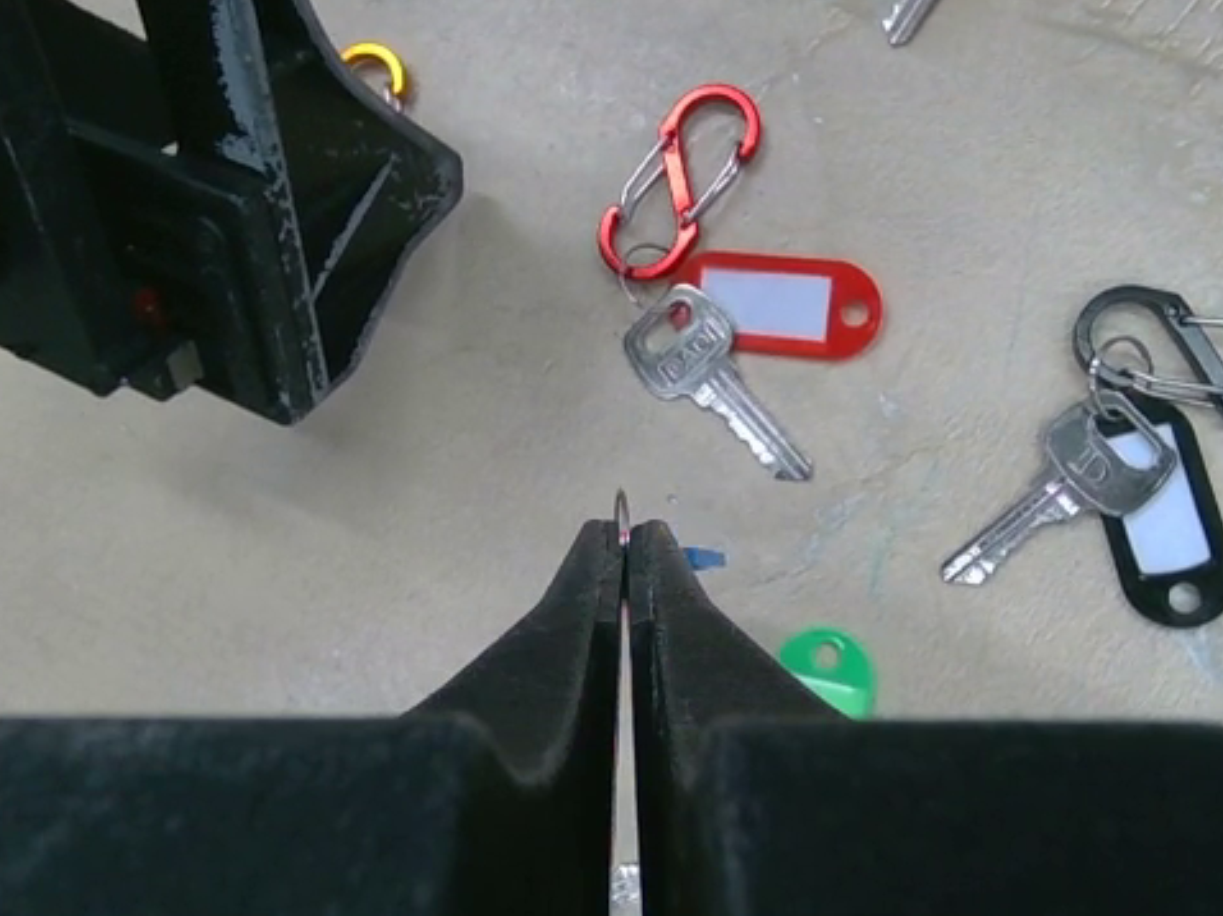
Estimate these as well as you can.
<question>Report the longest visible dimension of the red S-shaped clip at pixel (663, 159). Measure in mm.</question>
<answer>51</answer>
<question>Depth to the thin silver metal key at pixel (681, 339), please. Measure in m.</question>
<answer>0.23</answer>
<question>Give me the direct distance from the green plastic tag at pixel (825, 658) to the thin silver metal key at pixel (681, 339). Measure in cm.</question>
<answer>8</answer>
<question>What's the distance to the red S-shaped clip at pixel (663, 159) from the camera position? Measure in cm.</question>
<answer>24</answer>
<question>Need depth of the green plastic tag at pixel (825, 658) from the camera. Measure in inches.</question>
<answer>9</answer>
